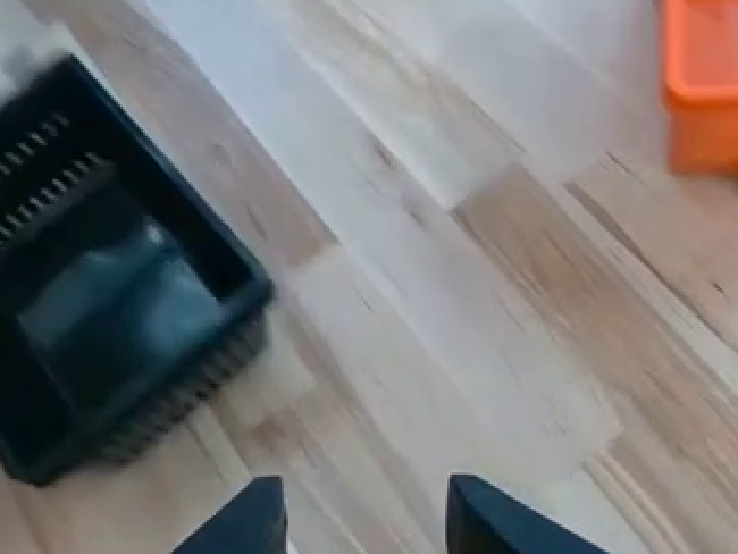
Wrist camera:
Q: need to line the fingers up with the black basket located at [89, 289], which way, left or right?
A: Left, no doubt.
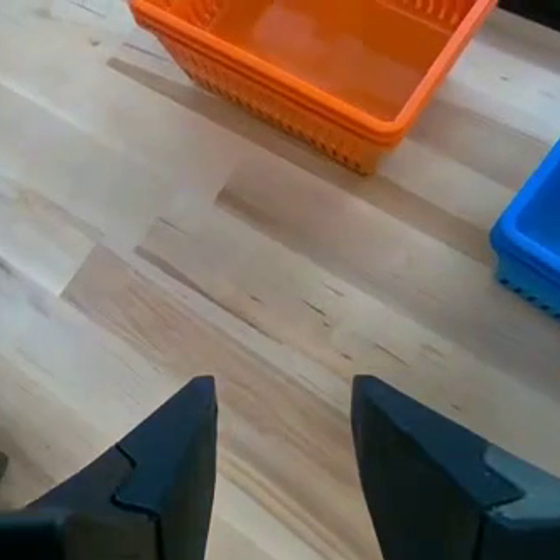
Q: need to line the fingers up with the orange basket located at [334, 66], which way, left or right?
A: Right, no doubt.
